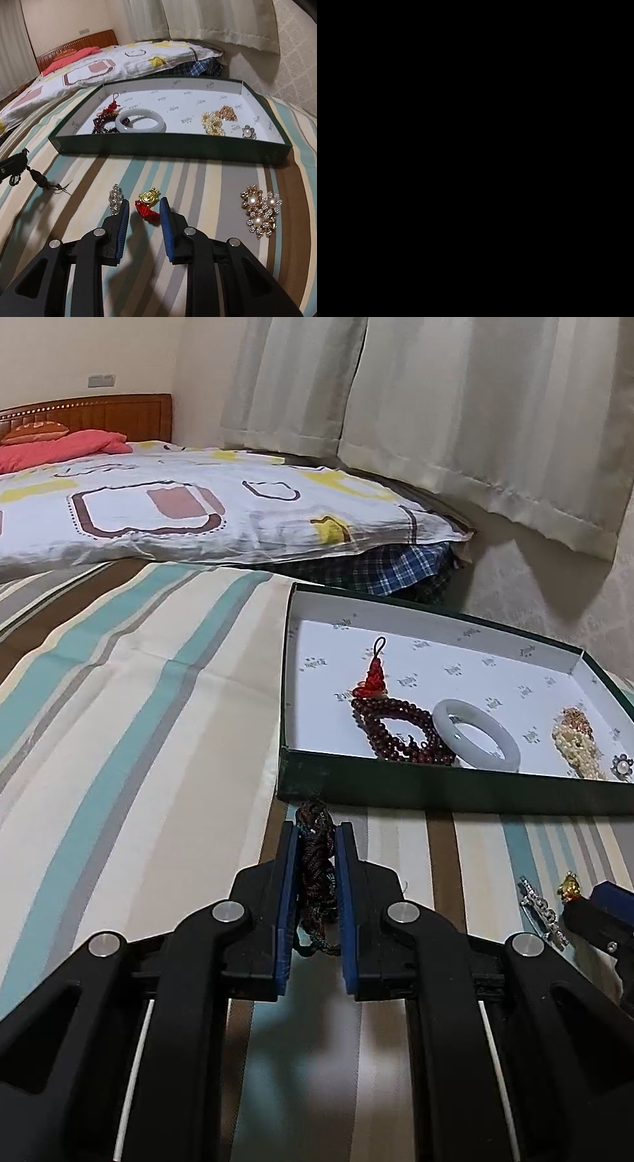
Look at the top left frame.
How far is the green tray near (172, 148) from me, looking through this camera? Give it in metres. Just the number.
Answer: 0.161
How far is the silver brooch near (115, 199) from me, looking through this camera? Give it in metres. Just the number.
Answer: 0.133
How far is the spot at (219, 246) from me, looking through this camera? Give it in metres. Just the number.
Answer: 0.068
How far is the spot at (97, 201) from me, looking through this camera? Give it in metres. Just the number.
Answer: 0.140
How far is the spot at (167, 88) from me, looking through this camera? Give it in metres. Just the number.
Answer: 0.308
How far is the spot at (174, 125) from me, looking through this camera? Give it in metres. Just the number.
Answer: 0.213
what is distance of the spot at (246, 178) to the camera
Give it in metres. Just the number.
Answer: 0.142
